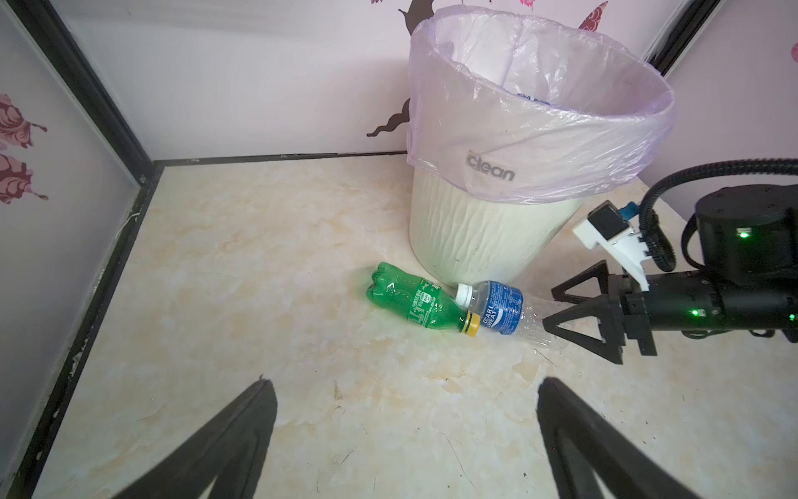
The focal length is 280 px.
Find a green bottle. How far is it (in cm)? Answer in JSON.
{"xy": [400, 292], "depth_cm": 38.2}
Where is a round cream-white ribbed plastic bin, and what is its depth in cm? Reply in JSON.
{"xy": [475, 240], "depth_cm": 35.6}
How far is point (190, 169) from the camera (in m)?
0.55
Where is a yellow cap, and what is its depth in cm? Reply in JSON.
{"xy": [472, 319], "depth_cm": 37.8}
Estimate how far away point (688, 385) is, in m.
0.41
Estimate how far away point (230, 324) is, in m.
0.38
